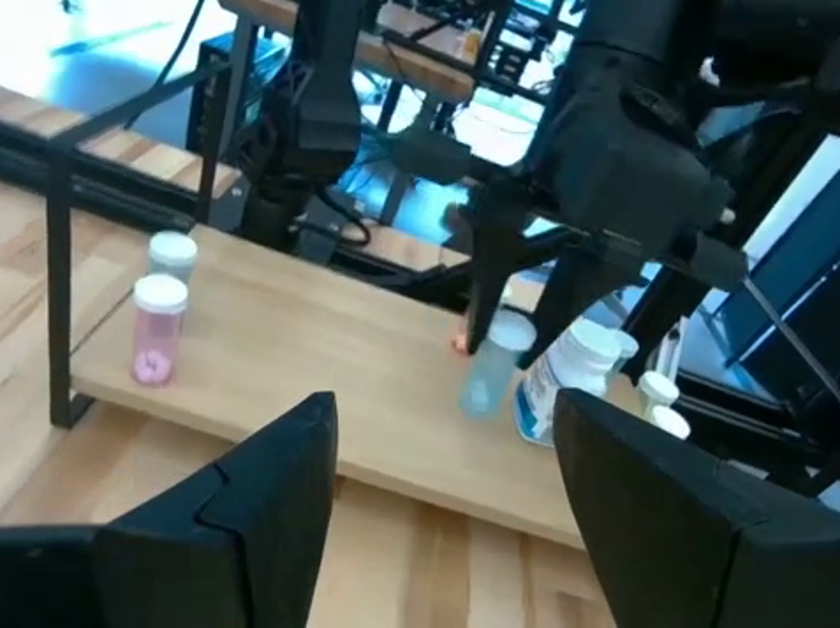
**Were the white cap near [159, 291] exchanged with an item placed at the very middle of the picture, in which direction, right or left, would the item be carried?**
Left.

**To keep a napkin apart from the white cap near [159, 291], which side of the photo, right or left, should it be placed on?**
Right.

